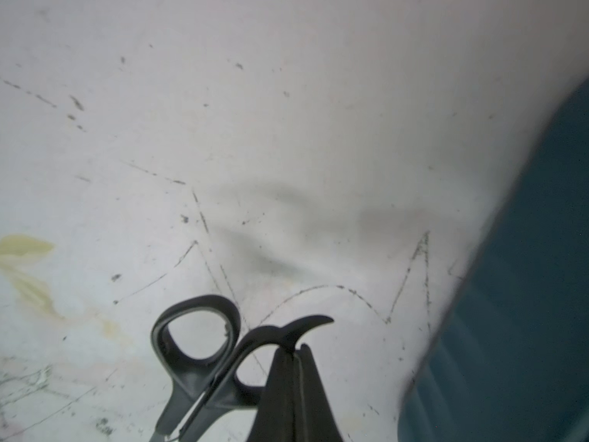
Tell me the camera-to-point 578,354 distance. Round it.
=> Point 578,354 sits about 7 cm away.
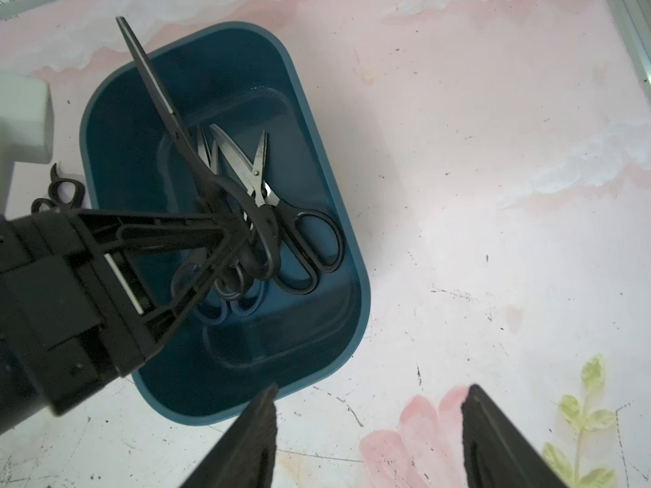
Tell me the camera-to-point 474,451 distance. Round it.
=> Point 474,451 sits about 8 cm away.
